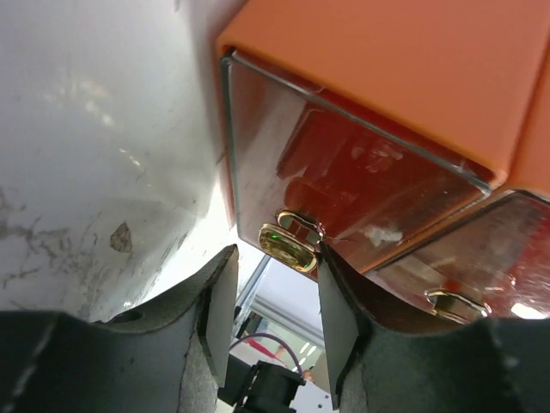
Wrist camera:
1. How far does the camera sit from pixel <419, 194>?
It's about 8.5cm away.
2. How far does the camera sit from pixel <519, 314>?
It's about 12.6cm away.
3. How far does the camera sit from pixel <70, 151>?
It's about 6.0cm away.
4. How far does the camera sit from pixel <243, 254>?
It's about 34.2cm away.
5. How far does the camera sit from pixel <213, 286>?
It's about 9.5cm away.
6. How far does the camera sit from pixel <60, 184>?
It's about 6.1cm away.
